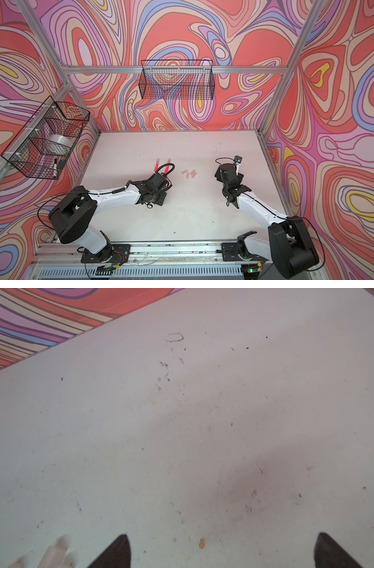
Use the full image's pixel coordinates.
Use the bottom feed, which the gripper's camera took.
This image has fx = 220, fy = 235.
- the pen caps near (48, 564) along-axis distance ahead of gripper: 7.3 cm
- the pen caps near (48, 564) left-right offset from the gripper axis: 16.4 cm left
